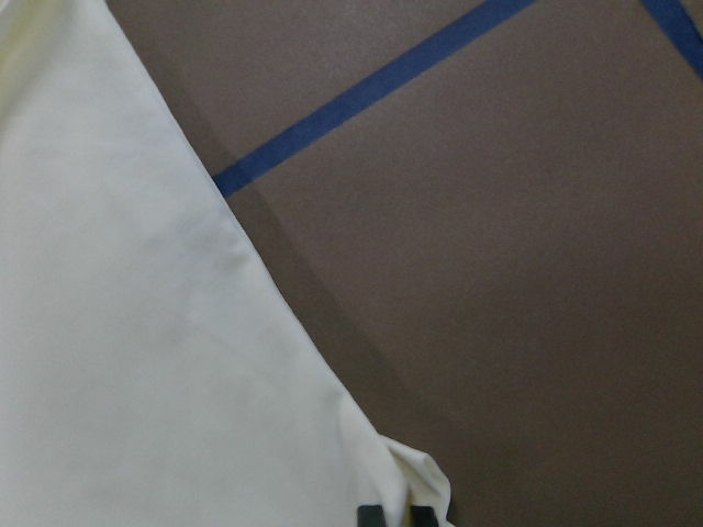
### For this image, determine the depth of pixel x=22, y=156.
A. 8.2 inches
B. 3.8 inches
A. 8.2 inches

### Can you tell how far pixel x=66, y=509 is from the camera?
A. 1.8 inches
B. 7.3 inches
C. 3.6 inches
B. 7.3 inches

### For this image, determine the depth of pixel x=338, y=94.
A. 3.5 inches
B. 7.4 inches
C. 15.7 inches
B. 7.4 inches

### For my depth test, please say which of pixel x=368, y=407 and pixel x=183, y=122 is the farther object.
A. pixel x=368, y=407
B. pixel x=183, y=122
B. pixel x=183, y=122

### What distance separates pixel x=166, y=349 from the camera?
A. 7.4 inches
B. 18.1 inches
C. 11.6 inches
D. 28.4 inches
A. 7.4 inches

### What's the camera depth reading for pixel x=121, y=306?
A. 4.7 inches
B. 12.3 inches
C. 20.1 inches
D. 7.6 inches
D. 7.6 inches

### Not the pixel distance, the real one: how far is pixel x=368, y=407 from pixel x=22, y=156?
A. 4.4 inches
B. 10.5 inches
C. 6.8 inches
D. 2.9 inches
C. 6.8 inches

